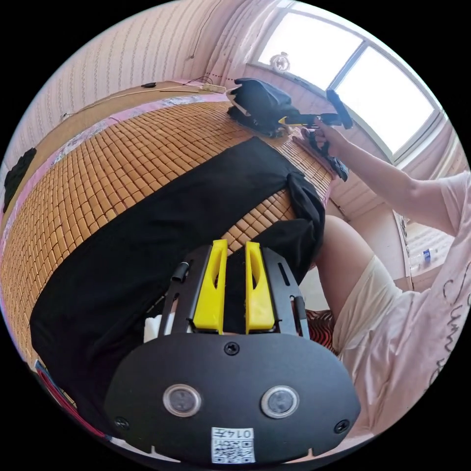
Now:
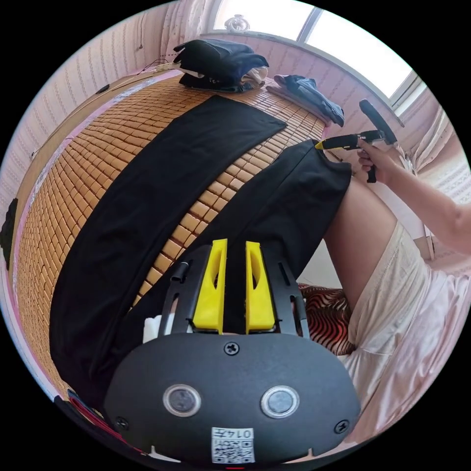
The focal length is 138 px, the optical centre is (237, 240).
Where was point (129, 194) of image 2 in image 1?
[188, 197]
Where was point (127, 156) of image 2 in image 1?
[184, 164]
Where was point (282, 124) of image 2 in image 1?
[301, 174]
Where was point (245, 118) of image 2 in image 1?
[276, 164]
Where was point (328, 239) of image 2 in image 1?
[321, 267]
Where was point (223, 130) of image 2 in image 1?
[261, 171]
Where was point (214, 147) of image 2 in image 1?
[255, 183]
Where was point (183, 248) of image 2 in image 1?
[230, 249]
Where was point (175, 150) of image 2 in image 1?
[227, 176]
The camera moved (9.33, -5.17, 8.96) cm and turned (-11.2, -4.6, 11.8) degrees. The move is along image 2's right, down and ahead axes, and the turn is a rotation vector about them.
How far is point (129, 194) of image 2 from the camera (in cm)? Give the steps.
Same point in image 1: (188, 197)
Lens distortion: too large to triangulate
Estimated depth ≈ 21.7 cm
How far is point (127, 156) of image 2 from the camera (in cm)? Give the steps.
Same point in image 1: (184, 164)
Lens distortion: too large to triangulate
Estimated depth ≈ 24.2 cm
